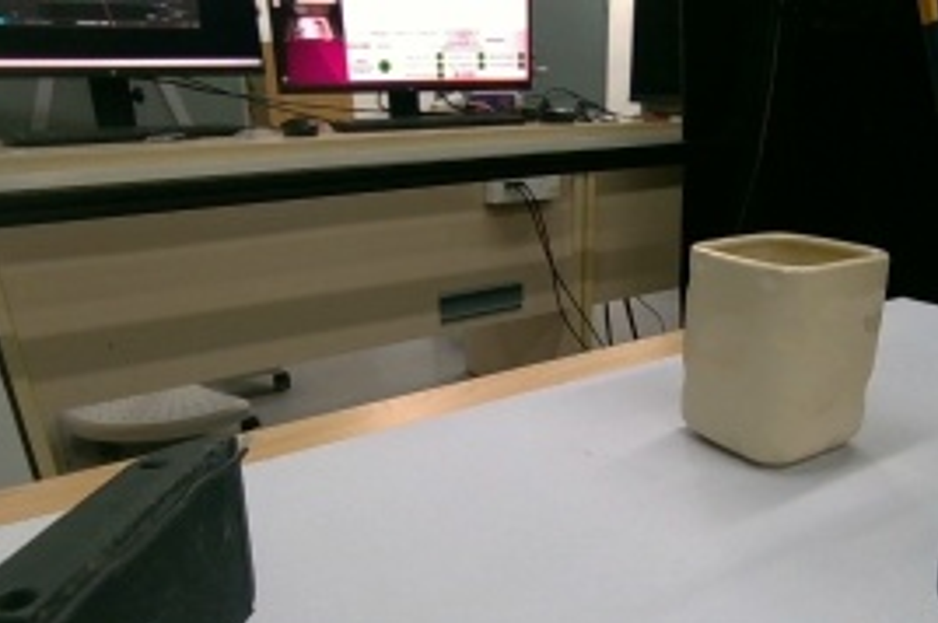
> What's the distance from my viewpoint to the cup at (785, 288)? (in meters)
Roughly 0.356 m
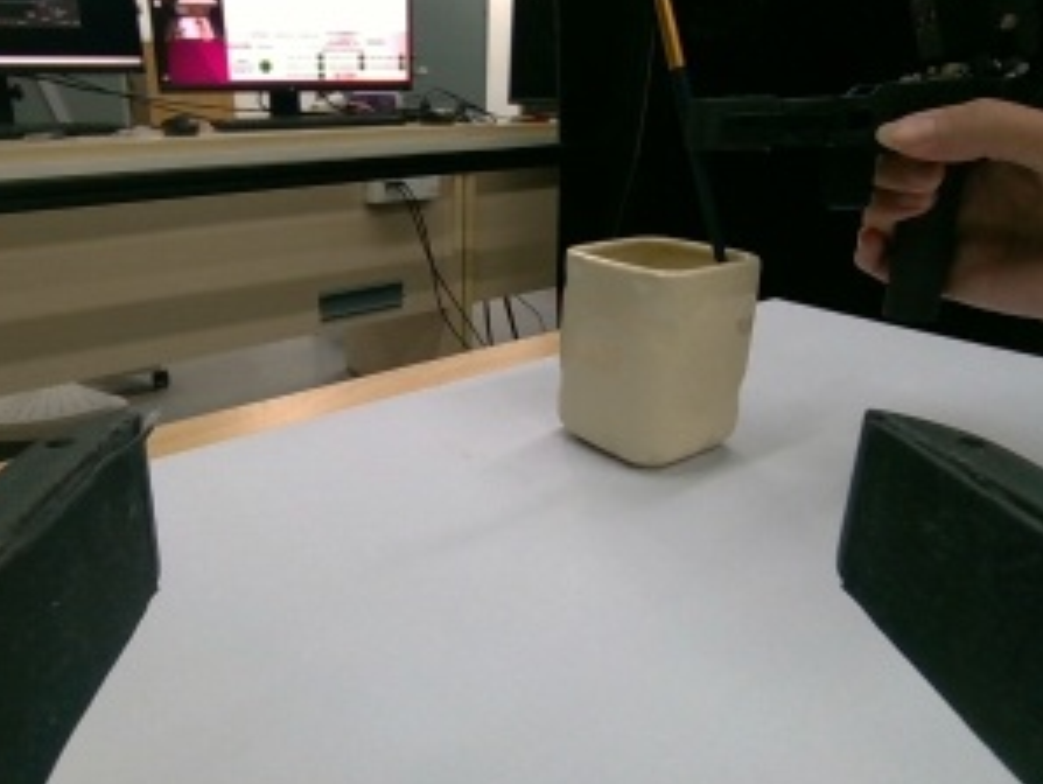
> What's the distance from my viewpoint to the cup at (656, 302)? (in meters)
Roughly 0.364 m
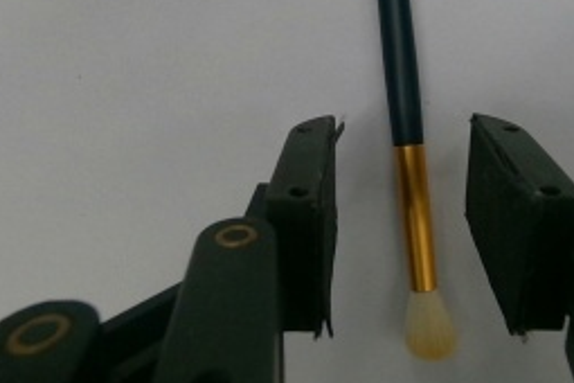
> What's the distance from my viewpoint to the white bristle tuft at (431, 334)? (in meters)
Roughly 0.120 m
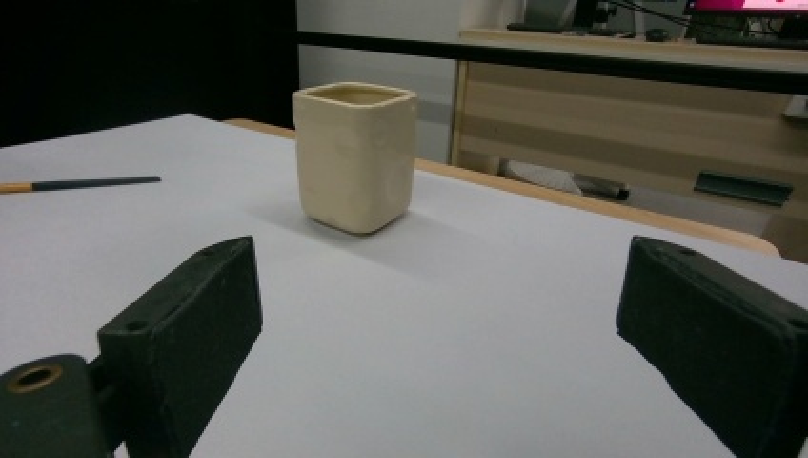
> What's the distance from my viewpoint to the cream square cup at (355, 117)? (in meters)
Roughly 0.289 m
